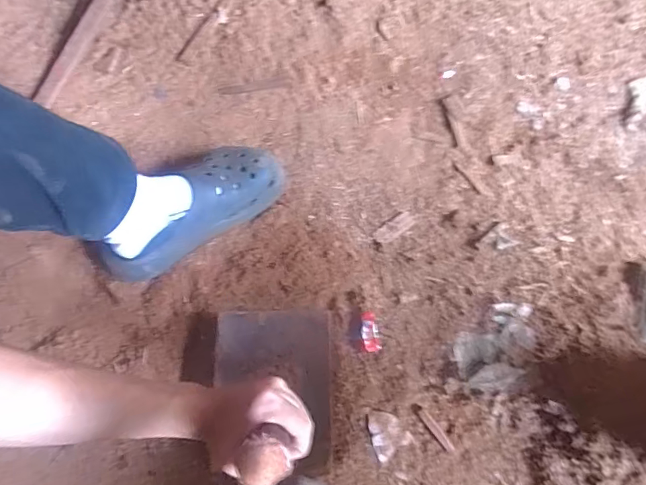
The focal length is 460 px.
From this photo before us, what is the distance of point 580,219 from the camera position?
2.182ft

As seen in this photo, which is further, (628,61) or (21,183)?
(628,61)

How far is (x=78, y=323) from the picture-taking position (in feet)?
1.99

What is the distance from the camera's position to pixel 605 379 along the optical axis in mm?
562

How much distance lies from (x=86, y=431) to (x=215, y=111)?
1.589ft

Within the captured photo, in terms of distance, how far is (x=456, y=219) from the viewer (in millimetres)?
660

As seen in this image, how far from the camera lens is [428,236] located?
2.137ft

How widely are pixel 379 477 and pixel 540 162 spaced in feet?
1.64

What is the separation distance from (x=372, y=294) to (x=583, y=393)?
28.4 centimetres

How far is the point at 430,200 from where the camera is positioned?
67.1cm

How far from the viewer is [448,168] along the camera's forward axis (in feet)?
2.27

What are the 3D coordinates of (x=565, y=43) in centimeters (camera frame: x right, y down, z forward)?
(38.8, -31.7, 73.5)

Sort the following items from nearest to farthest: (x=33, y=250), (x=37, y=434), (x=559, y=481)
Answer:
(x=37, y=434), (x=559, y=481), (x=33, y=250)

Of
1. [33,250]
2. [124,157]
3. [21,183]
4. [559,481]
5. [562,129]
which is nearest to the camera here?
[21,183]

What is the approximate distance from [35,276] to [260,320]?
1.066 ft

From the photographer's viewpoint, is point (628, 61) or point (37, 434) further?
point (628, 61)

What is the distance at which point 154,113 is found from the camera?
0.69m

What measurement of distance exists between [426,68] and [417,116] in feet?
0.28

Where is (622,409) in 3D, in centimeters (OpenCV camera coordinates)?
(35.5, 19.7, 54.4)

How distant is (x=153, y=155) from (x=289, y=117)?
8.23 inches

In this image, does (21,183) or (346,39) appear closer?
(21,183)

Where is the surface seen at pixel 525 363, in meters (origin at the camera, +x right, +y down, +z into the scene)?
(0.257, 0.154, 0.585)

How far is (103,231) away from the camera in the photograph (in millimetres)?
495
